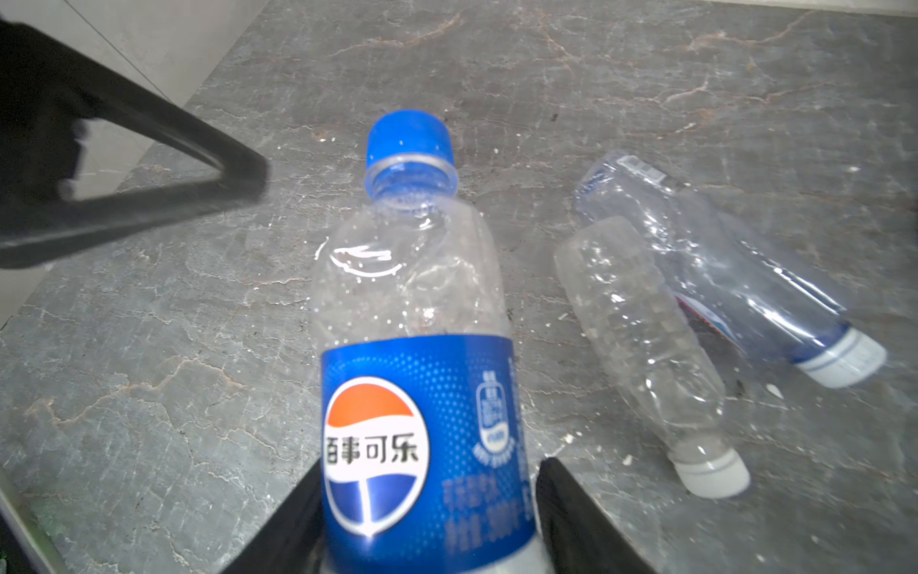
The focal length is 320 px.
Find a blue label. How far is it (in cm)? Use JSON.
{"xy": [425, 471], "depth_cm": 6.1}
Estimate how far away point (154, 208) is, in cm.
9.9
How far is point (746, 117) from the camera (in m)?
0.273
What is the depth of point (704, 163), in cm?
26.7
